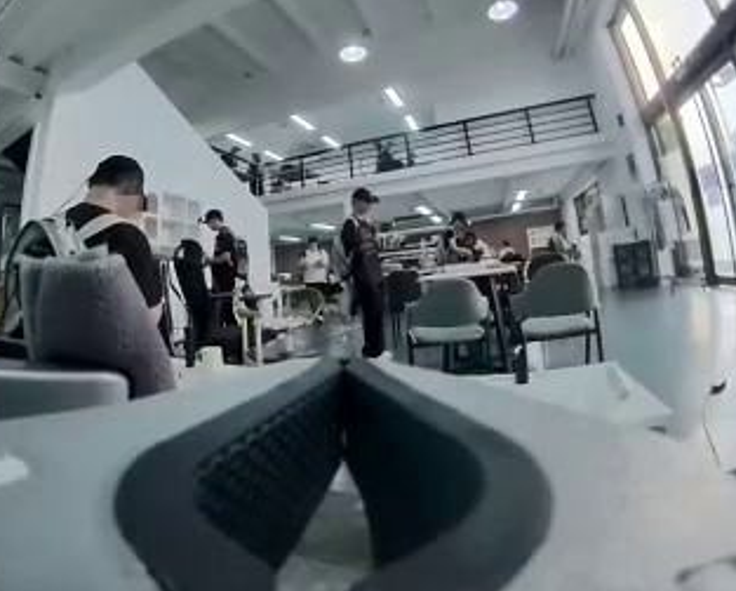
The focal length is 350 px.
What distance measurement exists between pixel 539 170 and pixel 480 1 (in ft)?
10.658

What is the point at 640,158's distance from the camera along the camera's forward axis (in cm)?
455.8

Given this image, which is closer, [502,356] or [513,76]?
[502,356]

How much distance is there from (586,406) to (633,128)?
231.33 inches

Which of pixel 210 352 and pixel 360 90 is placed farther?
pixel 360 90

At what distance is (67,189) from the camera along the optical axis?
2.313 metres

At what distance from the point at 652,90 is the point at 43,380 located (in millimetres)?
6513

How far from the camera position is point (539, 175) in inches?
244.15

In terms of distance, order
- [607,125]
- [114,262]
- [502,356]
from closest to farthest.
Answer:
[114,262], [502,356], [607,125]

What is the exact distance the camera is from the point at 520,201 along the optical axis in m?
6.517

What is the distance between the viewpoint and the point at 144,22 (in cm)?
147.4

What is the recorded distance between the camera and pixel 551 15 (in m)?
4.849

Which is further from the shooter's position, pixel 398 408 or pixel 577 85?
pixel 577 85

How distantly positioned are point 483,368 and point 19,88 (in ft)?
14.399

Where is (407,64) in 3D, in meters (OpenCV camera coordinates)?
(0.812, -4.182, 5.582)

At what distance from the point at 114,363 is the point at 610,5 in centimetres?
701.7

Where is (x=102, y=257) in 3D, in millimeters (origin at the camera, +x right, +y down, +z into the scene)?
(-102, -9, 118)

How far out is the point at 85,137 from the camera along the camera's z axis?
2443 millimetres

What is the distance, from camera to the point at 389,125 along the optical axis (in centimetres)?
622.8

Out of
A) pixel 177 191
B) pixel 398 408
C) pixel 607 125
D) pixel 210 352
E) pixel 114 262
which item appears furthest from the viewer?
pixel 607 125

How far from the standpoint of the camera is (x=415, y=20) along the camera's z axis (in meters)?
4.863

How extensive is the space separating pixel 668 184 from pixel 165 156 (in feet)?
22.044

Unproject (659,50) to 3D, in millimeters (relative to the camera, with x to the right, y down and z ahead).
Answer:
(4171, -2983, 3334)
